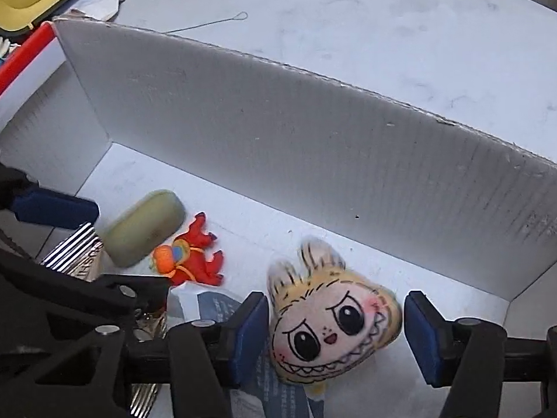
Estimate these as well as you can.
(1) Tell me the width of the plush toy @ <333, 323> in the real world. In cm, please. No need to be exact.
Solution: 4 cm wide.
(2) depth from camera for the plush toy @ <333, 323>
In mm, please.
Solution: The depth is 134 mm.
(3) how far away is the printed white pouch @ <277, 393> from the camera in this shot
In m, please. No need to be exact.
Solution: 0.14 m from the camera.
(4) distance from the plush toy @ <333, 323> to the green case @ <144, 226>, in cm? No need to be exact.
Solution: Approximately 13 cm.
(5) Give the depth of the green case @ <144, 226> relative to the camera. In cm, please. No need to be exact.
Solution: Maybe 22 cm.
